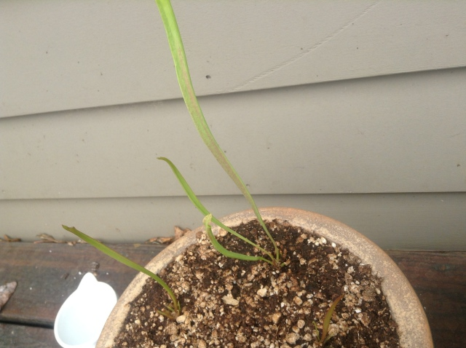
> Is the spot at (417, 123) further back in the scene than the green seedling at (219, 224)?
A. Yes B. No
A
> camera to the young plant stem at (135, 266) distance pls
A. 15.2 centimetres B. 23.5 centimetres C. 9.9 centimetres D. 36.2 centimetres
D
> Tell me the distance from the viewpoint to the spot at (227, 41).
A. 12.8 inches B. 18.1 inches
B
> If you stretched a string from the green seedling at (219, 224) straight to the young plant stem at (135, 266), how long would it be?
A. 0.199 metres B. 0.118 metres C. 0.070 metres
C
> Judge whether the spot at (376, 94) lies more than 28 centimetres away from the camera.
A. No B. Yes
B
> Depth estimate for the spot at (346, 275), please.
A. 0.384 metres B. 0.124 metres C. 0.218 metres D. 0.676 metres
A
